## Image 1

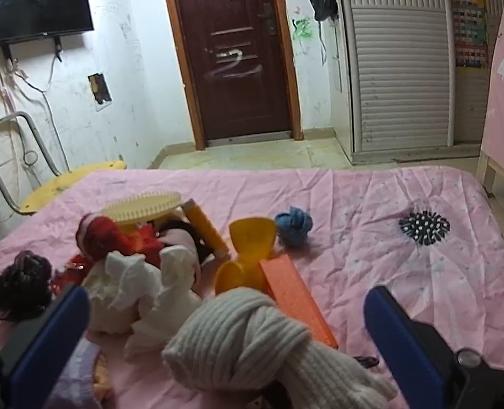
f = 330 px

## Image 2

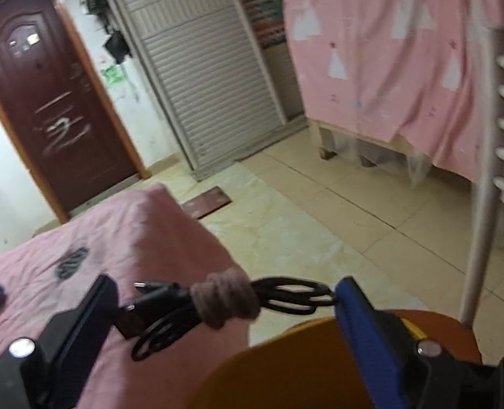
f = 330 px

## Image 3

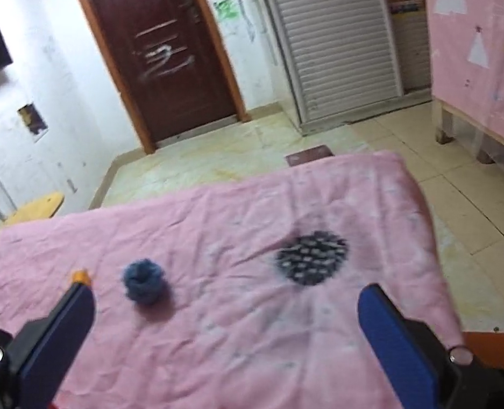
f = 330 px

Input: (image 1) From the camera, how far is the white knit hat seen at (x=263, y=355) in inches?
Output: 5.6
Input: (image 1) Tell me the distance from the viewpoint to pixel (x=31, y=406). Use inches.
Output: 2.3
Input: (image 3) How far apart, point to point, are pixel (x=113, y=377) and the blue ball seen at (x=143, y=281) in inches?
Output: 2.9
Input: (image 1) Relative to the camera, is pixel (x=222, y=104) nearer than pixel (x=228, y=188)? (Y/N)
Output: N
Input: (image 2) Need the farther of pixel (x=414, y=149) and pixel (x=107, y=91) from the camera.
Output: pixel (x=107, y=91)
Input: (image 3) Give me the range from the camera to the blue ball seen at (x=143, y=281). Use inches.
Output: 9.0
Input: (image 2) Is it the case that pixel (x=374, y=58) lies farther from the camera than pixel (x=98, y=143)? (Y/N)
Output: N
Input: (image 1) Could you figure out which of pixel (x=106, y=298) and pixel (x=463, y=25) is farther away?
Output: pixel (x=463, y=25)
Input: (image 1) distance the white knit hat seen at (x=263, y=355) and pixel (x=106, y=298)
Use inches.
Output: 4.7
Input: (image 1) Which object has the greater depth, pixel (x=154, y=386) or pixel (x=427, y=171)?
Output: pixel (x=427, y=171)
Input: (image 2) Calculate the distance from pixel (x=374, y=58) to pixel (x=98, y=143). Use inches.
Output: 86.9
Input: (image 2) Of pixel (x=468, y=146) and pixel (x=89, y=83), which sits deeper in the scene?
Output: pixel (x=89, y=83)
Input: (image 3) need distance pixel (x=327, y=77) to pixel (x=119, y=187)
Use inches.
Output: 65.2
